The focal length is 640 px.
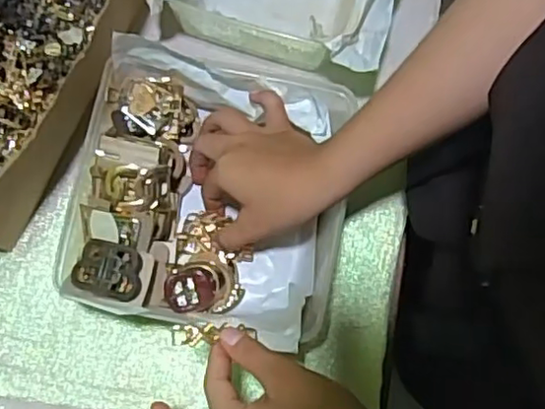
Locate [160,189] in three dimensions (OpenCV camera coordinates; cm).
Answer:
(-8.5, -1.1, 47.5)

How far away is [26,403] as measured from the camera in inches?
18.95

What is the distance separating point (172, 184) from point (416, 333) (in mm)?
220

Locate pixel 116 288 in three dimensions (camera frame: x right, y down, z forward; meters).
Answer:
(-0.111, 0.060, 0.446)

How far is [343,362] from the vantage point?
0.500 meters

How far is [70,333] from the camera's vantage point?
0.498 metres

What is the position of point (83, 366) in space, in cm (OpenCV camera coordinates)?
(-15.0, 12.8, 49.4)

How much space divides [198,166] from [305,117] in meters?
0.095

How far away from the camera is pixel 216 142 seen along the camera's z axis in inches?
18.87

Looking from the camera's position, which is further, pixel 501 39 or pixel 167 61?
pixel 167 61

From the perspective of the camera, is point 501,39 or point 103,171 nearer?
point 501,39

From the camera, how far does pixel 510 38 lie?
354 millimetres

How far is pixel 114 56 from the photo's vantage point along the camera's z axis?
18.87 inches

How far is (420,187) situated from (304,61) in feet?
0.529

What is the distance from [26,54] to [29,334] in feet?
0.746

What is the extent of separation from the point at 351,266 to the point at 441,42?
210 millimetres

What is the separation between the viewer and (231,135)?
1.554ft

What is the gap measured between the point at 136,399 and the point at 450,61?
0.334m

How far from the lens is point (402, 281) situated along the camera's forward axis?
0.518 metres

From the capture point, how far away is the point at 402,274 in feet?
1.708
